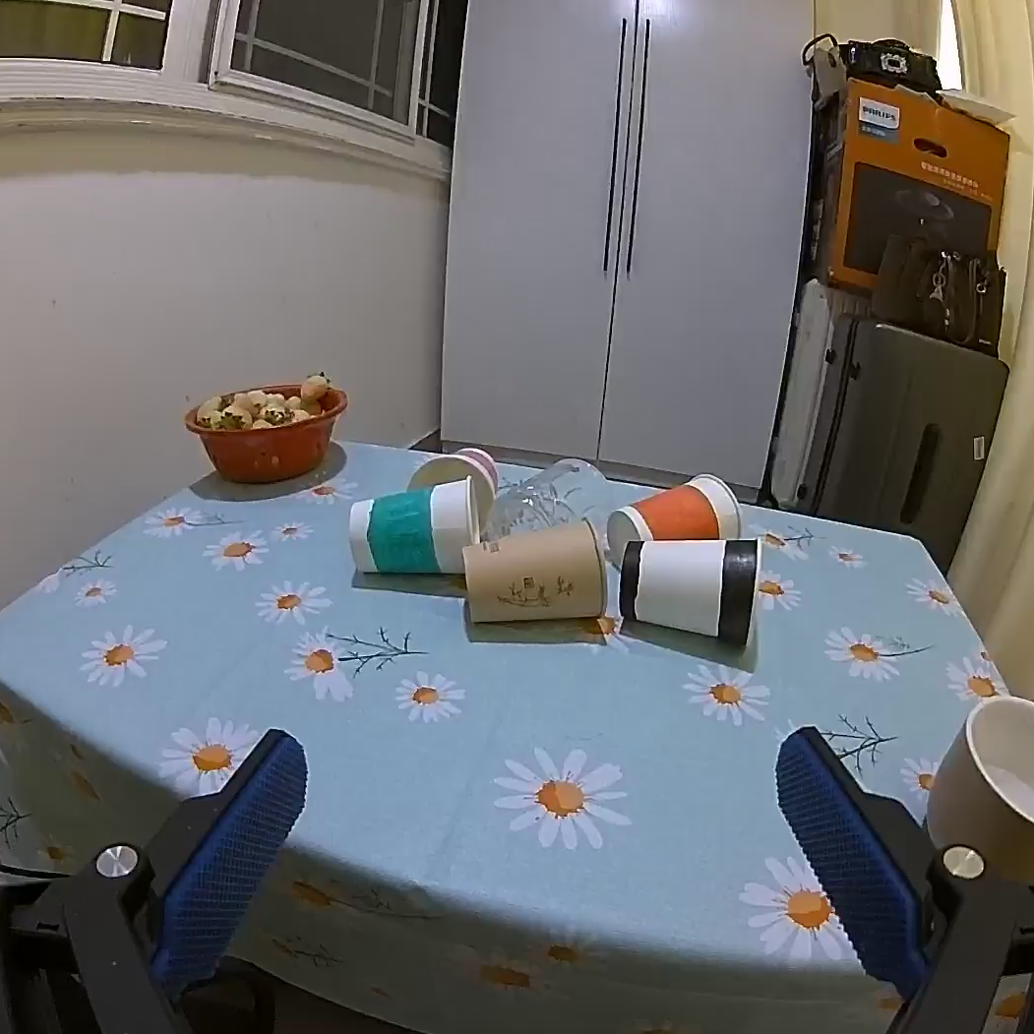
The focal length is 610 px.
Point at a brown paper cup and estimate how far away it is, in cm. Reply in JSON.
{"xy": [535, 584], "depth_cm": 38.0}
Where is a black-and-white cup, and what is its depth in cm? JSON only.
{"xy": [693, 589], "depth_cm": 38.0}
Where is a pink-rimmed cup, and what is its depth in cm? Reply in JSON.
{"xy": [461, 468], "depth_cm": 47.6}
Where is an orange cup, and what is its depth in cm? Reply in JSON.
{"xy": [678, 511], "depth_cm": 45.8}
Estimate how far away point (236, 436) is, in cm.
53.2
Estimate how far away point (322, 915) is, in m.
0.271
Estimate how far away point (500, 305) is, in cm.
163.6
